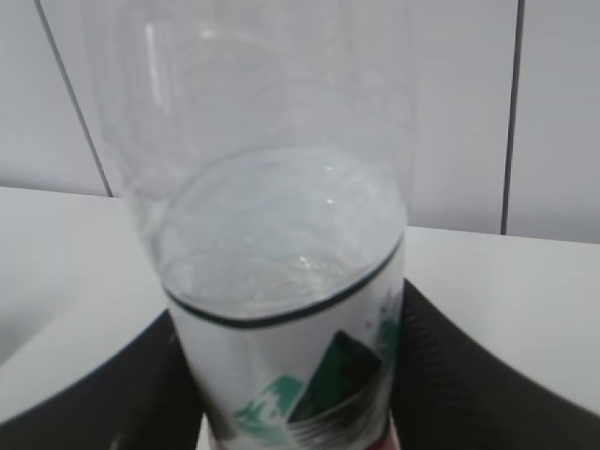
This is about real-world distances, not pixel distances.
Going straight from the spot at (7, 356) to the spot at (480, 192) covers 0.36 m.
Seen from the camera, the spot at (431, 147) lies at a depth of 0.35 m.
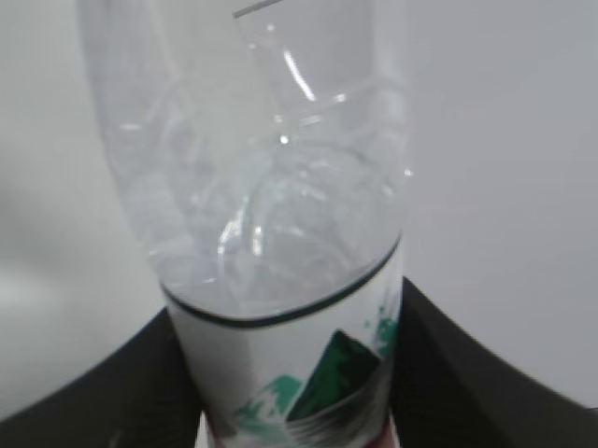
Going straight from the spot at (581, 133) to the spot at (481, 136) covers 0.07 m.
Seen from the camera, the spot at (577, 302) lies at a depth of 0.32 m.
